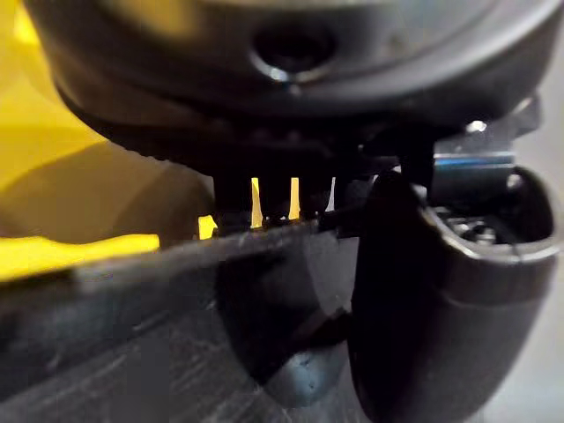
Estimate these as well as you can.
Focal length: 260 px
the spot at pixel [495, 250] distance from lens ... 48 mm.
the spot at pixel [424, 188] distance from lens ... 57 mm.
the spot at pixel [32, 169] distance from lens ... 117 mm.
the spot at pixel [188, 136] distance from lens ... 61 mm.
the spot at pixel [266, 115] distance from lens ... 50 mm.
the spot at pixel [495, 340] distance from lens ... 55 mm.
